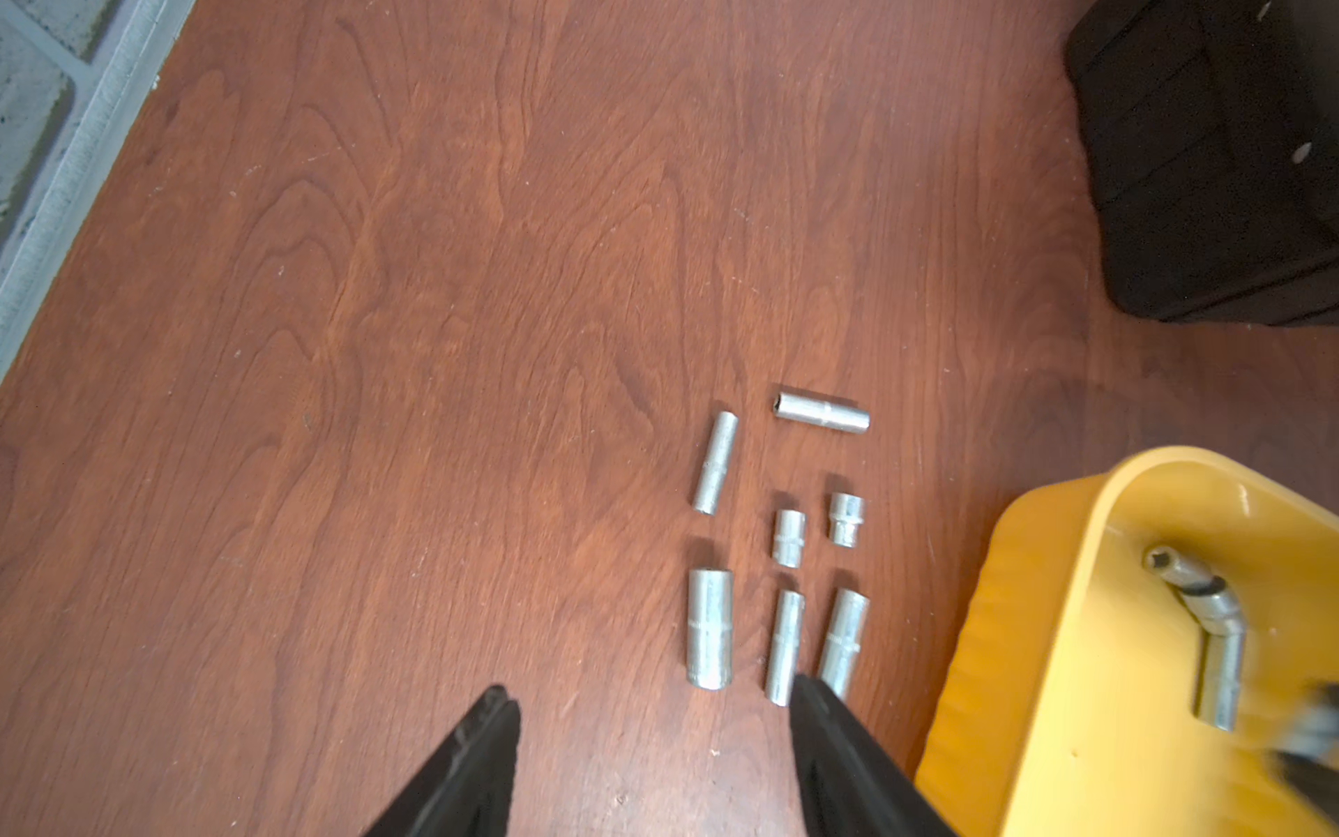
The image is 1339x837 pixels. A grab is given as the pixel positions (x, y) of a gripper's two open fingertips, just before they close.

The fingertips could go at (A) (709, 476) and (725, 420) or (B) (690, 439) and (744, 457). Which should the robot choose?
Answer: B

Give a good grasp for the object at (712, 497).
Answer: [[682, 453], [746, 474]]

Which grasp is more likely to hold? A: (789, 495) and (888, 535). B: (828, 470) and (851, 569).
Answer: B

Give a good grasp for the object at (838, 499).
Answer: [[821, 481], [856, 557]]

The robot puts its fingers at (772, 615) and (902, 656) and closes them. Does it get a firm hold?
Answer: No

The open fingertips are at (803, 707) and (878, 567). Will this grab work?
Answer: Yes

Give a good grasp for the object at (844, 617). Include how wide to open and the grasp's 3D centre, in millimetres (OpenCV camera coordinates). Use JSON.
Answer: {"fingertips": [[817, 715], [858, 561]], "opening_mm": 69, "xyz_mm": [85, 94, 224]}

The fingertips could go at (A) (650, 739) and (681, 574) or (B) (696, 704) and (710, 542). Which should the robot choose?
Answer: B

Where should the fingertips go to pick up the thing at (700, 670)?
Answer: [[663, 619], [751, 623]]

